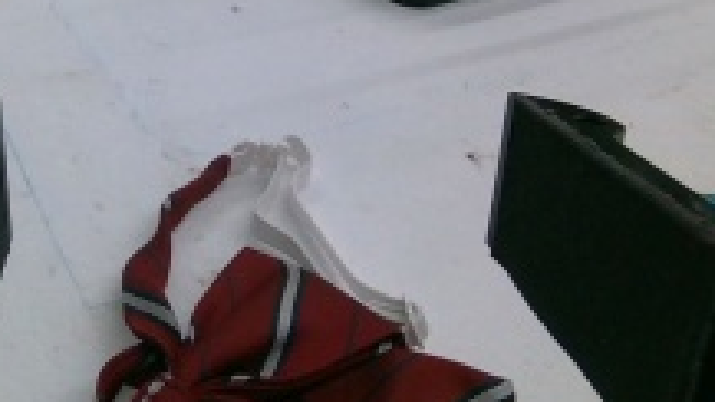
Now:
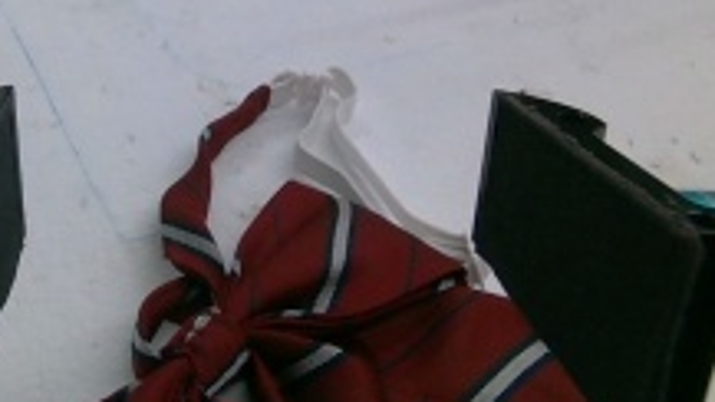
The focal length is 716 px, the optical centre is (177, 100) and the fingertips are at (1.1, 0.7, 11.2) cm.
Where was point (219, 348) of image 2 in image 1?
out of view
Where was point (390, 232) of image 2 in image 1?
[335, 297]
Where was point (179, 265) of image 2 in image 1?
[137, 332]
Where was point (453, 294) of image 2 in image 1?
[391, 356]
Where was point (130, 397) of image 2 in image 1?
out of view
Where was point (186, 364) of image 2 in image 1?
out of view
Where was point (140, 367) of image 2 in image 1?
out of view
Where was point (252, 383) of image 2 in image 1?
out of view
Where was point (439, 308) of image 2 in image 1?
[379, 369]
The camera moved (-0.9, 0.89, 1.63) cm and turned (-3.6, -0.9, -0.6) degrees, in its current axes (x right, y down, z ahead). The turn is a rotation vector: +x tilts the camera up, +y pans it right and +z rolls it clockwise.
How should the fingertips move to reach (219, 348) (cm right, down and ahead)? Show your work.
Same point in image 1: out of view, so can't triangulate
Depth ≈ 16.1 cm
Right of the camera = (x − centre x) × depth ÷ focal length = (219 − 177) × 16.1 ÷ 716 = 0.9 cm
Down from the camera = (y − centre y) × depth ÷ focal length = (348 − 100) × 16.1 ÷ 716 = 5.6 cm
Offset = (right, down, depth) − fingertips = (0.9, 5.6, 16.1) − (1.1, 0.7, 11.2) = (-0.2, 4.9, 4.9) cm
Between the fingers? no
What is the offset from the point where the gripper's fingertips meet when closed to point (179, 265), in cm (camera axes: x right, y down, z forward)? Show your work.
Same point in image 1: (137, 332)
Lens distortion: small
Corrected for the turn = (137, 332) rotated by (3.6, 0.9, 0.6) degrees = (147, 283)
Parallax in x = 147 − 179 = -32 px
Pixels from centre = 147 − 177 = -30 px
Depth = (focal length × move right − pixels from centre × move ahead) ÷ parallax = (716 × (-0.9) − (-30) × 1.63) ÷ (-32) = (-644.4 − (-48.9)) ÷ (-32) = -595.5 ÷ (-32) = 18.6 cm
Right of the camera = (x − centre x) × depth ÷ focal length = (179 − 177) × 18.6 ÷ 716 = 0.1 cm
Down from the camera = (y − centre y) × depth ÷ focal length = (265 − 100) × 18.6 ÷ 716 = 4.3 cm
Offset = (right, down, depth) − fingertips = (0.1, 4.3, 18.6) − (1.1, 0.7, 11.2) = (-1.0, 3.6, 7.4) cm
Between the fingers? no
